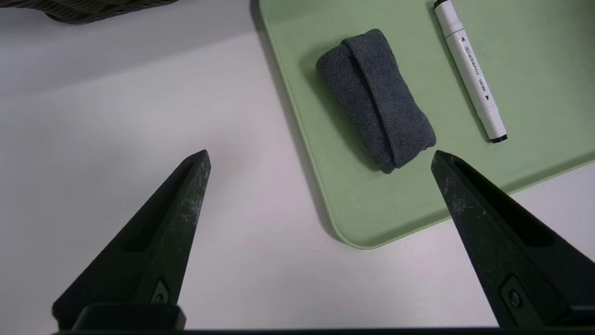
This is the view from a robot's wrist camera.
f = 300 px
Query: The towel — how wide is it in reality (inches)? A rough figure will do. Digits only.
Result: 2
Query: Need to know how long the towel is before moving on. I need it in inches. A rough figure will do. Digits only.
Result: 5
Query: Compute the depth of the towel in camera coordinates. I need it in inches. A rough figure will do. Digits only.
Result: 10
